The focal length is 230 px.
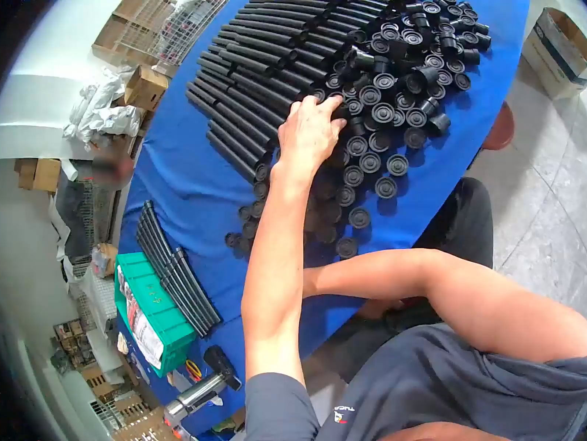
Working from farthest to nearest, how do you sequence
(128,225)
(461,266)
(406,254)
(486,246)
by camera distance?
(128,225) → (486,246) → (406,254) → (461,266)

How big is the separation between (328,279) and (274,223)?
0.145 metres

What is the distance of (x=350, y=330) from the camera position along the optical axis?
19.94 inches

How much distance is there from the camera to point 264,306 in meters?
0.258

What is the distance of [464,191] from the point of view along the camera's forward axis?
36.4cm

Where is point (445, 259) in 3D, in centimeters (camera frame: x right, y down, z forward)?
(20.8, 5.5, 25.5)

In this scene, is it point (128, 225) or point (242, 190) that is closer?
point (242, 190)

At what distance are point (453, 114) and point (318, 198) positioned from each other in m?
0.289

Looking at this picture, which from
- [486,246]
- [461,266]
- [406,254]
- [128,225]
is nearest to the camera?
[461,266]

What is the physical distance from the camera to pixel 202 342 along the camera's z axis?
59.7 cm

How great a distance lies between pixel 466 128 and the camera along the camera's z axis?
0.278 metres

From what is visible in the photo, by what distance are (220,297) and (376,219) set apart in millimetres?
417

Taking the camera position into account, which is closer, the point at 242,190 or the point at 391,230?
the point at 391,230

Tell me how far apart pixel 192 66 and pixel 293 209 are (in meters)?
0.700

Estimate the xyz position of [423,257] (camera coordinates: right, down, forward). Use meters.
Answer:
(0.184, 0.054, 0.279)

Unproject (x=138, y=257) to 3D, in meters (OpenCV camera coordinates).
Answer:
(-0.581, 0.133, 0.683)

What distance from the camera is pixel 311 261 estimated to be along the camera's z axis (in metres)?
0.404

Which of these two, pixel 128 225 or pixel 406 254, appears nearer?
pixel 406 254

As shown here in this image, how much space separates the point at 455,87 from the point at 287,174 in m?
0.338

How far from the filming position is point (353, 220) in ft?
1.182

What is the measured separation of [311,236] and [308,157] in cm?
16.4

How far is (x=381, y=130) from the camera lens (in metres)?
0.333

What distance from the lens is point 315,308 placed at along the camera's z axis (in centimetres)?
39.3
